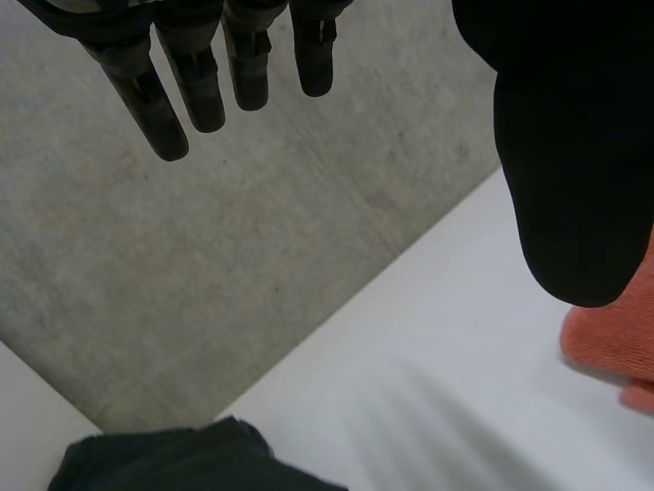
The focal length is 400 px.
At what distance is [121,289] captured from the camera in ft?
2.087

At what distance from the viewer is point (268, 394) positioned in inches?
24.24

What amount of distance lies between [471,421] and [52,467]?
526 mm

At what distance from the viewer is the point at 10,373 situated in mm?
576

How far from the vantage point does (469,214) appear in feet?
2.183

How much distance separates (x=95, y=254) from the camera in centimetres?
62.3

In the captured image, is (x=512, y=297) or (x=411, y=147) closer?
(x=512, y=297)

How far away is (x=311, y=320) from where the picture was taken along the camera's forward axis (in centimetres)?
70.9

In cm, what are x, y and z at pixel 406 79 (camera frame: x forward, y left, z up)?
(70.2, -13.7, 29.8)

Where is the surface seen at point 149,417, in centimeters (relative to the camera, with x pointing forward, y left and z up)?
(66.7, 29.8, -28.3)

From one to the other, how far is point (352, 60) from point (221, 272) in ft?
1.378

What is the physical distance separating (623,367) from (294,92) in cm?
58.2

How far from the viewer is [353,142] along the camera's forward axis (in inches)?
27.30

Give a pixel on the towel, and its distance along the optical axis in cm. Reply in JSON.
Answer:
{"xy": [613, 337], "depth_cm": 26.8}

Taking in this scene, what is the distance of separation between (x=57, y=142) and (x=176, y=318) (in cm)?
32.1

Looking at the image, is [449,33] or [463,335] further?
[449,33]

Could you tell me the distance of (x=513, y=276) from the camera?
1.426ft

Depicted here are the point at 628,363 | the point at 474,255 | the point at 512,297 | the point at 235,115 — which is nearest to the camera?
the point at 628,363
